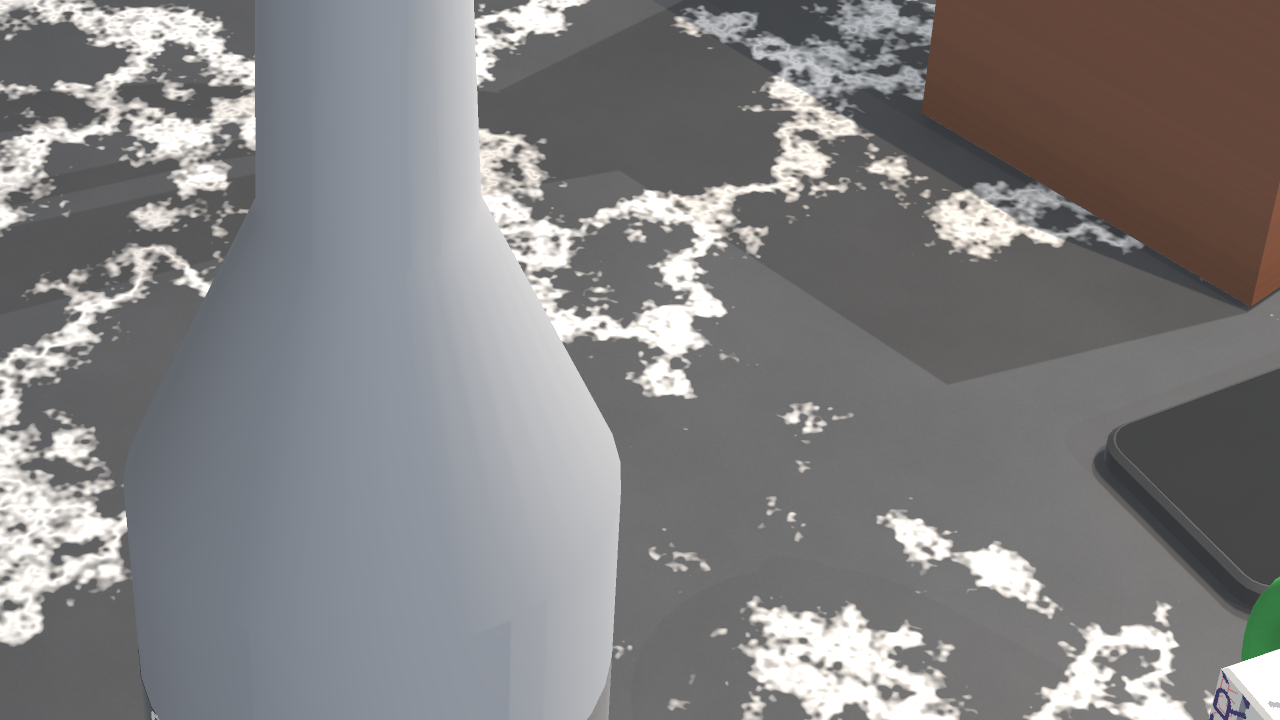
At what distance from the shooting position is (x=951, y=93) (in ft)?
2.736

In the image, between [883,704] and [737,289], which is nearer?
[883,704]

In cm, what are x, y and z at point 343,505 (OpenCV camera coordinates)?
(-4.2, 2.1, 40.7)

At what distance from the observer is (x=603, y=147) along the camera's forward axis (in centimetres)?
83.0

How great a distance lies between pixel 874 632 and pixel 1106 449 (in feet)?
0.290

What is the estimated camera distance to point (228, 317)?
0.410m

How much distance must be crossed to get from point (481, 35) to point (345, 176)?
1.606ft

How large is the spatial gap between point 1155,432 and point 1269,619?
128 mm

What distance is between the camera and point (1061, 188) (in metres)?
0.817

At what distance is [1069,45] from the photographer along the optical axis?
0.791 m

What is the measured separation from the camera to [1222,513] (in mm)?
708

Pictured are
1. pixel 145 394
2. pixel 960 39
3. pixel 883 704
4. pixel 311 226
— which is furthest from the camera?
pixel 960 39

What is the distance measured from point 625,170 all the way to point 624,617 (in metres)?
0.180

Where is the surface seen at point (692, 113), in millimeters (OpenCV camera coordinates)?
(15, -72, 845)

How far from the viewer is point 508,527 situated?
0.416 metres

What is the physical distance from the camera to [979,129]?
0.832m

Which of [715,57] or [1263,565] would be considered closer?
[1263,565]

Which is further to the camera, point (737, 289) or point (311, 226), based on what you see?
point (737, 289)

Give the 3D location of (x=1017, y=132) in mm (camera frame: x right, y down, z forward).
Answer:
(108, -65, 821)

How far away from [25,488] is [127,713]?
8.2 centimetres

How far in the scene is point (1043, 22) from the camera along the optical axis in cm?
79.4

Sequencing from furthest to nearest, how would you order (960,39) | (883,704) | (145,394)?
(960,39), (145,394), (883,704)

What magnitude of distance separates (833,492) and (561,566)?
30.2 centimetres
